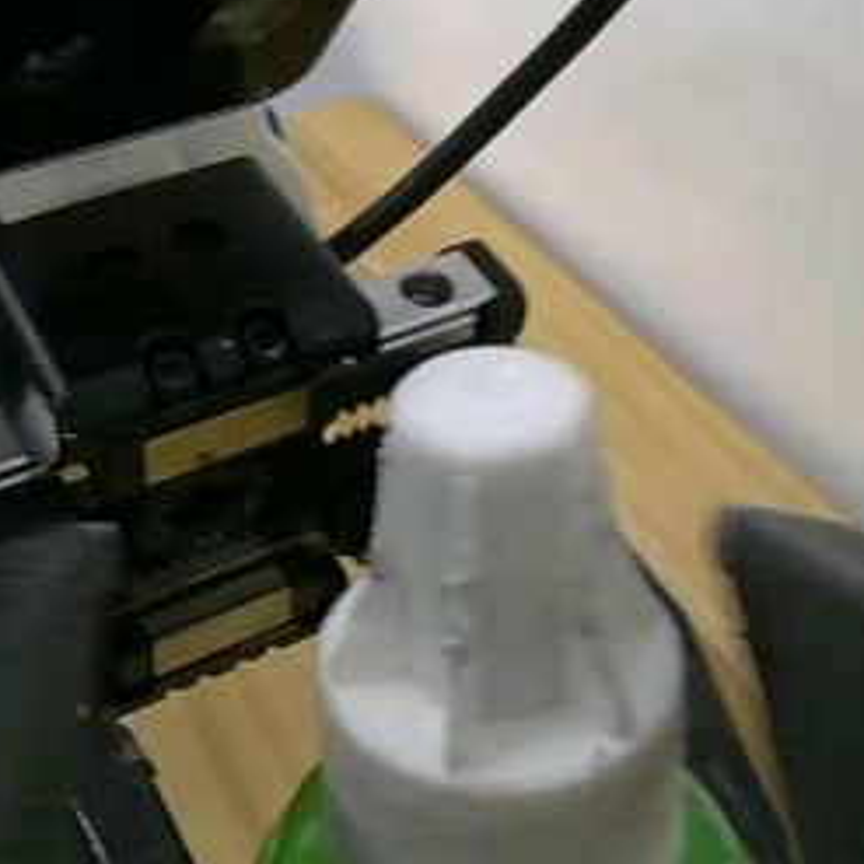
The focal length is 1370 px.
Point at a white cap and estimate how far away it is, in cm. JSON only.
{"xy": [498, 666], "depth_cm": 8.8}
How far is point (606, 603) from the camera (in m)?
0.088
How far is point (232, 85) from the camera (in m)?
0.135
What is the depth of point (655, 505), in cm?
38.0
